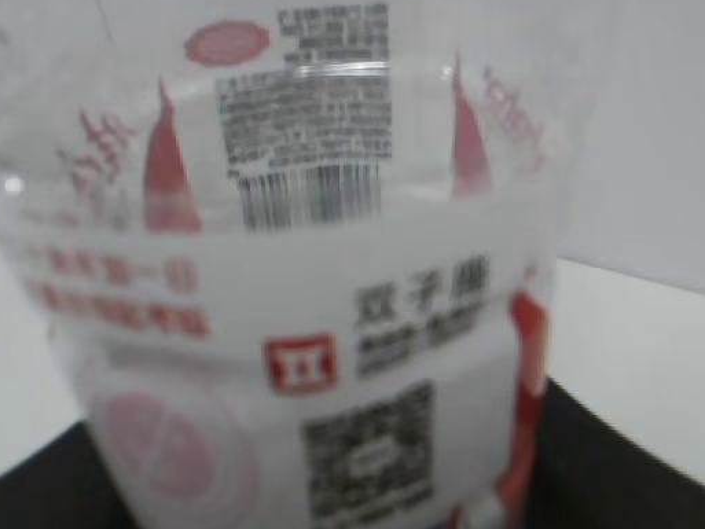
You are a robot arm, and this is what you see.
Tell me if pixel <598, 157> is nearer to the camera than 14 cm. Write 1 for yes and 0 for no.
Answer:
0
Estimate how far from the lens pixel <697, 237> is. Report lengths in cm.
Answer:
28.2
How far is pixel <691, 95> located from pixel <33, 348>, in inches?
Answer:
11.5
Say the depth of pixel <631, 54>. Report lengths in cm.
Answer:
25.7
